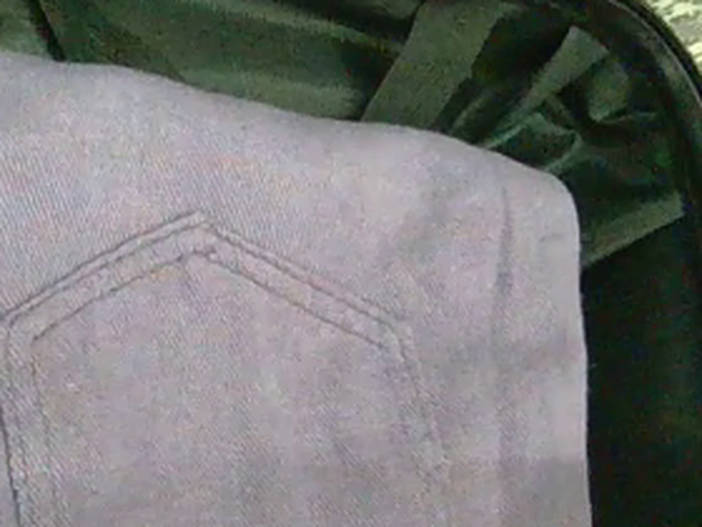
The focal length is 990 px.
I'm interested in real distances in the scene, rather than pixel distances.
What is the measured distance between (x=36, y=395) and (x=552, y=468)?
147 millimetres

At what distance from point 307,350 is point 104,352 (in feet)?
0.182

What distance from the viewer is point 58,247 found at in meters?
0.199

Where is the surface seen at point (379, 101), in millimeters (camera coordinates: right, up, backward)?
(7, 46, -287)

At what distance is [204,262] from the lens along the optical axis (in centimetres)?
22.5

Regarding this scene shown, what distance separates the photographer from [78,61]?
226 mm

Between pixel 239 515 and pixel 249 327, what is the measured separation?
43mm

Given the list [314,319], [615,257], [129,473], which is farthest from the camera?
[615,257]

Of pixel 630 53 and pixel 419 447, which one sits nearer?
pixel 419 447

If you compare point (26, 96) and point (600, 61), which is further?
point (600, 61)

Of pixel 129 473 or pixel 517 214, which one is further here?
pixel 517 214

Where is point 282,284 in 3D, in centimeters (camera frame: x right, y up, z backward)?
(-1.7, -0.5, -23.8)

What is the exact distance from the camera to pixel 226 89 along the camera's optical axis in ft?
0.871

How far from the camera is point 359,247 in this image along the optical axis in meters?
0.255

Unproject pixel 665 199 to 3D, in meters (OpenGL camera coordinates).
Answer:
(0.099, 0.020, -0.332)

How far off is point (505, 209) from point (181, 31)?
10.2cm

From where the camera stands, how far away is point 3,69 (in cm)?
20.4

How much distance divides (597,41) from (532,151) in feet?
0.132

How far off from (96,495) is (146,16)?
0.391 feet

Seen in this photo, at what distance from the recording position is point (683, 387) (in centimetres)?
31.7

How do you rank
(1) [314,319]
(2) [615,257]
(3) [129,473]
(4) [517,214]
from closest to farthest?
(3) [129,473], (1) [314,319], (4) [517,214], (2) [615,257]

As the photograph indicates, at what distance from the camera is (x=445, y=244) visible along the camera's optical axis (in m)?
0.271

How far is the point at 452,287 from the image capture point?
26.9 cm
